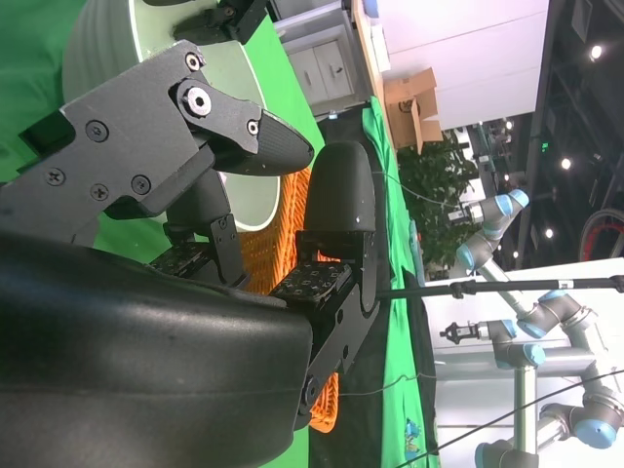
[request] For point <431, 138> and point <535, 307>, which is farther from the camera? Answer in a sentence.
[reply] Point <431, 138> is more distant.
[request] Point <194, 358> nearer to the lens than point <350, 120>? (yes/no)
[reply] yes
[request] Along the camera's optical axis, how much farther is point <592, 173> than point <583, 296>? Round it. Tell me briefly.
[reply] Around 2.7 metres, I think.
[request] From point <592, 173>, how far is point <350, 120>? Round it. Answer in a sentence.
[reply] I get 4.4 metres.
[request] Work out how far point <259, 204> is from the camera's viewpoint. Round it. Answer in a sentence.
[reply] I'd say 0.3 metres.
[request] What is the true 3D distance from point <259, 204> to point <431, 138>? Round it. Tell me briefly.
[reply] Looks like 2.3 metres.
